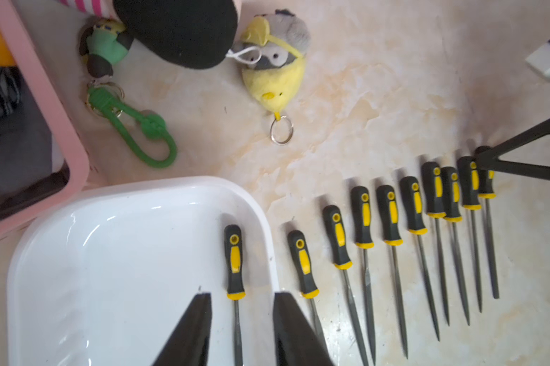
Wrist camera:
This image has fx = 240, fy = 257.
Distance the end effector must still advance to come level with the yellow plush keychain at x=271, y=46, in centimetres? 16.9
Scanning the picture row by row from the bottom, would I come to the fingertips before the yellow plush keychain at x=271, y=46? Yes.
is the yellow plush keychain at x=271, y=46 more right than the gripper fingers Yes.
